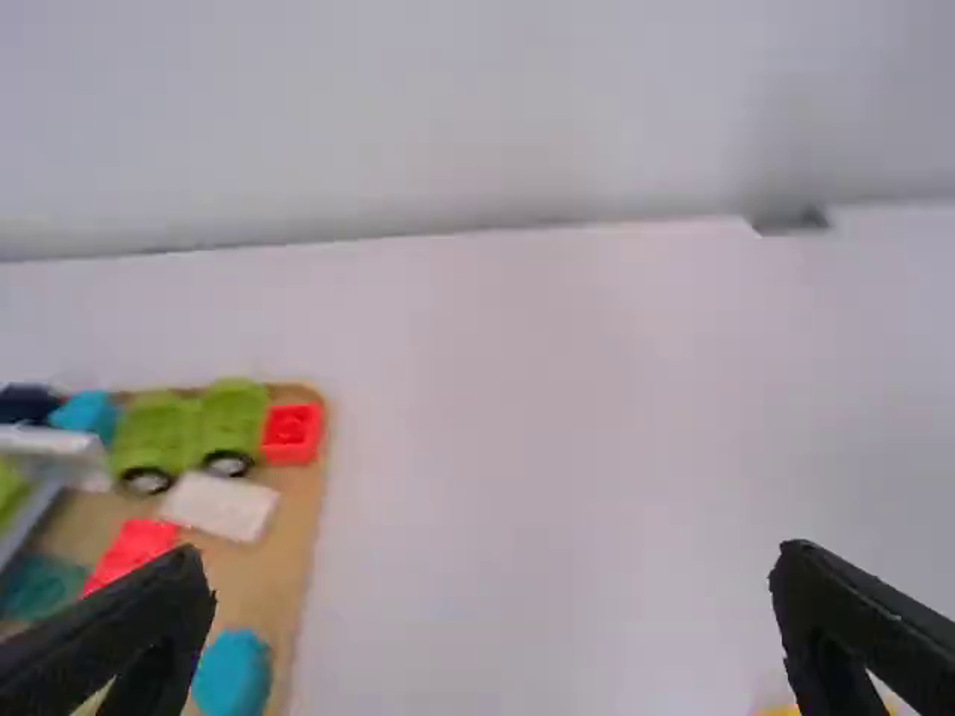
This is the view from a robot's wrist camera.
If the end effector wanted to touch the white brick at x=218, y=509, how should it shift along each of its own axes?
6.3 in left / 6.0 in down / 7.8 in forward
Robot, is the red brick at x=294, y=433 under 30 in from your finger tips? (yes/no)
yes
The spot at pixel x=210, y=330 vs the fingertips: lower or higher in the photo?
higher
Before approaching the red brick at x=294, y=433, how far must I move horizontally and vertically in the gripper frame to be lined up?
4.8 in left / 4.9 in down
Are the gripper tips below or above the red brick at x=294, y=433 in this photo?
below
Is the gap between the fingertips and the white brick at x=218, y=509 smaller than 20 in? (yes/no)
yes
